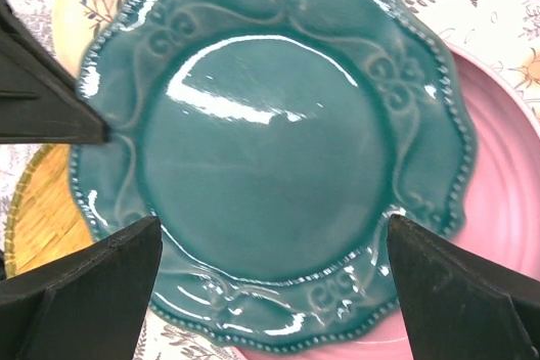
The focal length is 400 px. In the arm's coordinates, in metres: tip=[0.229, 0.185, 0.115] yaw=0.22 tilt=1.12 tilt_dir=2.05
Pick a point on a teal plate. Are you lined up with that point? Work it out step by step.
Teal plate: at (282, 108)
Where the gripper would land if lowered vertically: (339, 231)
Offset right in the image ≈ -0.017 m
Offset up in the image ≈ 0.060 m
Image right, in the arm's axes = (cos(yaw), sin(yaw)) = (cos(0.22), sin(0.22)) = (0.976, 0.218)
Image up, in the arm's axes = (-sin(yaw), cos(yaw)) = (-0.218, 0.976)
Move = offset right * image right + offset up * image up = -0.017 * (0.976, 0.218) + 0.060 * (-0.218, 0.976) = (-0.030, 0.055) m
New position = tip + move = (0.229, 0.185) + (-0.030, 0.055) = (0.199, 0.240) m
Length of the move = sqrt((-0.030)^2 + 0.055^2) = 0.063 m
Lined up (within 0.02 m)? 0.063 >= 0.02, so no
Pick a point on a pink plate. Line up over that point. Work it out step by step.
Pink plate: at (516, 200)
Where the gripper would land if lowered vertically: (339, 231)
Offset right in the image ≈ 0.083 m
Offset up in the image ≈ 0.015 m
Image right, in the arm's axes = (cos(yaw), sin(yaw)) = (cos(0.22), sin(0.22)) = (0.976, 0.218)
Image up, in the arm's axes = (-sin(yaw), cos(yaw)) = (-0.218, 0.976)
Move = offset right * image right + offset up * image up = 0.083 * (0.976, 0.218) + 0.015 * (-0.218, 0.976) = (0.078, 0.033) m
New position = tip + move = (0.229, 0.185) + (0.078, 0.033) = (0.307, 0.218) m
Length of the move = sqrt(0.078^2 + 0.033^2) = 0.085 m
Lined up to begin with (within 0.02 m)? 0.085 >= 0.02, so no
